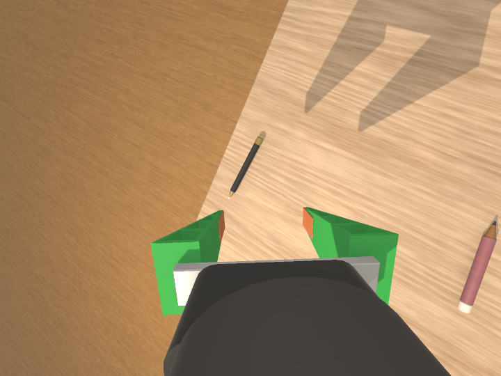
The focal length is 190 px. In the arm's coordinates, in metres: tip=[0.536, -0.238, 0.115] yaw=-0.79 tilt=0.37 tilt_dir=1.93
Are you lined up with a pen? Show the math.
Pen: pixel (478, 269)
Spot straight below the gripper: (283, 200)
Offset right in the image ≈ 0.196 m
Offset up in the image ≈ -0.066 m
Image right, in the arm's axes = (cos(yaw), sin(yaw)) = (cos(-0.79), sin(-0.79)) = (0.704, -0.710)
Image up, in the arm's axes = (-sin(yaw), cos(yaw)) = (0.710, 0.704)
Move = offset right × image right + offset up × image up = 0.196 × (0.704, -0.710) + (-0.066) × (0.710, 0.704) = (0.091, -0.186) m
Target = tip + move = (0.536, -0.238) + (0.091, -0.186) = (0.627, -0.424) m
Distance to move = √(0.091² + (-0.186)²) = 0.207 m
Lined up (within 0.02 m)? 0.207 ≥ 0.02, so no
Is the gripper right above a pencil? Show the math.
Pencil: pixel (245, 166)
Spot straight below the gripper: (283, 200)
Offset right in the image ≈ -0.049 m
Offset up in the image ≈ 0.049 m
Image right, in the arm's axes = (cos(yaw), sin(yaw)) = (cos(-0.79), sin(-0.79)) = (0.704, -0.710)
Image up, in the arm's axes = (-sin(yaw), cos(yaw)) = (0.710, 0.704)
Move = offset right × image right + offset up × image up = -0.049 × (0.704, -0.710) + 0.049 × (0.710, 0.704) = (0.000, 0.069) m
Target = tip + move = (0.536, -0.238) + (0.000, 0.069) = (0.536, -0.169) m
Distance to move = √(0.000² + 0.069²) = 0.069 m
Lined up (within 0.02 m)? 0.069 ≥ 0.02, so no
